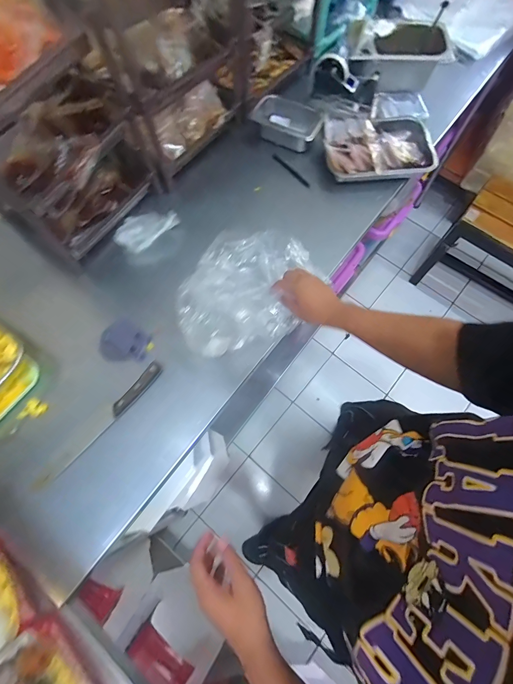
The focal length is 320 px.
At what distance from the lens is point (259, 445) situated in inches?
52.89

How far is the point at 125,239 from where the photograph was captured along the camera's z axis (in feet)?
2.21

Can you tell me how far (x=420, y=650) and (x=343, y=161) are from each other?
0.80 m

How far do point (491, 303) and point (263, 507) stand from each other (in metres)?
1.32

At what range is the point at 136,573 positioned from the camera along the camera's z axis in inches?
37.28

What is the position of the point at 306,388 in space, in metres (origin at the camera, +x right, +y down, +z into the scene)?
(0.220, 0.203, 1.417)

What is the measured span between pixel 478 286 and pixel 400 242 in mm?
407

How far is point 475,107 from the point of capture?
130.2cm

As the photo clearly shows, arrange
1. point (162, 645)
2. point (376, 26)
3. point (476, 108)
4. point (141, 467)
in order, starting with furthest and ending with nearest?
point (476, 108)
point (162, 645)
point (376, 26)
point (141, 467)

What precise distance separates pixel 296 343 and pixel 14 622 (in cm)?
116.7

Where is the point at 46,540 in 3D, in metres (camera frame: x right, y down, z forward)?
(-0.357, 0.339, 0.554)

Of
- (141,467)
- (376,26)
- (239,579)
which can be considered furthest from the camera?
(376,26)

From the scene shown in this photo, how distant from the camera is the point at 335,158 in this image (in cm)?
73.2

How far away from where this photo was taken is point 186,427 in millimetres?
850

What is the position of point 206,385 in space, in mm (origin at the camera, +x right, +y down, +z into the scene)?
(-140, 121, 901)

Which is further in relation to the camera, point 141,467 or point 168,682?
point 168,682

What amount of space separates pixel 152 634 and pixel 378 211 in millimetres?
1264

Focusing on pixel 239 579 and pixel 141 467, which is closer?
pixel 239 579

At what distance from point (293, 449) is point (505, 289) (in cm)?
116.9

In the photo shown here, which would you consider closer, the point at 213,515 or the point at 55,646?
the point at 55,646

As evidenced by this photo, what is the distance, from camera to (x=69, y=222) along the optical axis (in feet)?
2.25

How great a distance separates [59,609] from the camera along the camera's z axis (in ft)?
1.64

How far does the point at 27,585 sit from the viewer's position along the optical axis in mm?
499
